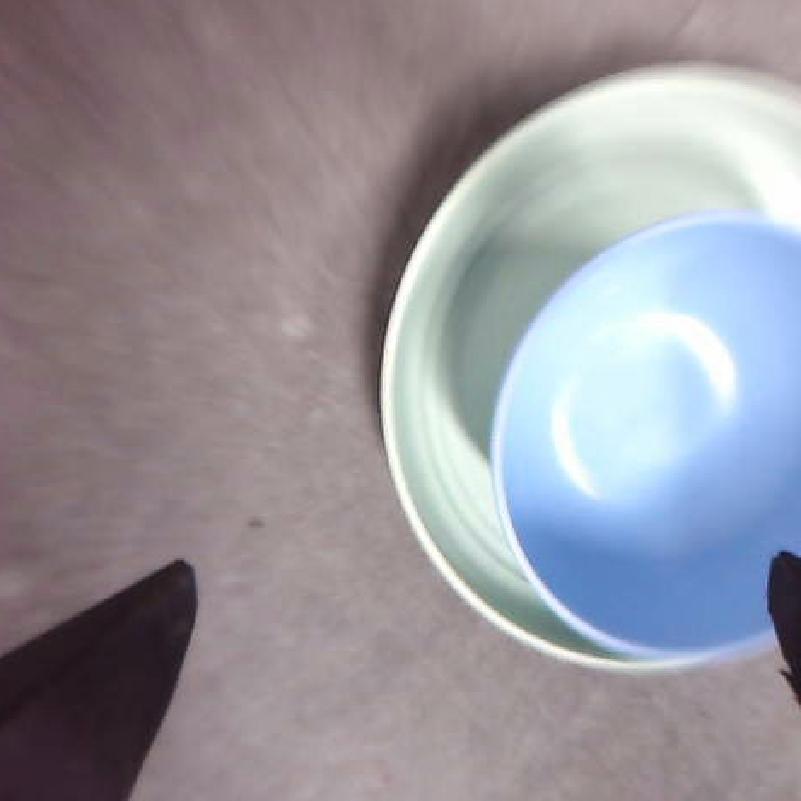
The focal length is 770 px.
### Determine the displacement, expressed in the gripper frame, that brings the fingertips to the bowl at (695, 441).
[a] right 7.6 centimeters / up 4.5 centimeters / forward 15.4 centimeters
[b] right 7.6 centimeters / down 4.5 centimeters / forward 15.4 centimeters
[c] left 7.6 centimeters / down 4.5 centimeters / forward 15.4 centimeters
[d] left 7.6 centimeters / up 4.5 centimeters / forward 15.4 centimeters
[b] right 7.6 centimeters / down 4.5 centimeters / forward 15.4 centimeters

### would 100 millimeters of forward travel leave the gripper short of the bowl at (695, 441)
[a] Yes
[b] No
[a] Yes

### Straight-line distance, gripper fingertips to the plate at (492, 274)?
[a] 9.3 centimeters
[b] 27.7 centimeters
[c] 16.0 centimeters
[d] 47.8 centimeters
[c] 16.0 centimeters

